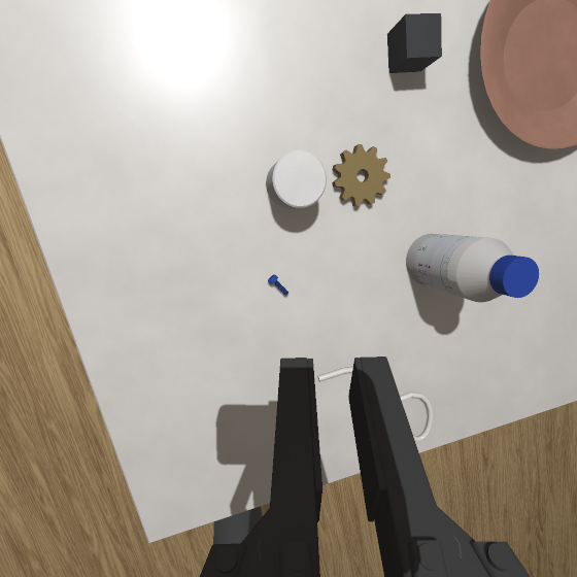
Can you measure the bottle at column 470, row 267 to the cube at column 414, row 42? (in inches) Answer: Roughly 7.4 inches.
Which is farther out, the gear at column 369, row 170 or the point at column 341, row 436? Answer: The point at column 341, row 436.
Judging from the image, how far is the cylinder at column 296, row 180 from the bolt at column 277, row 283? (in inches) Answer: Roughly 3.8 inches.
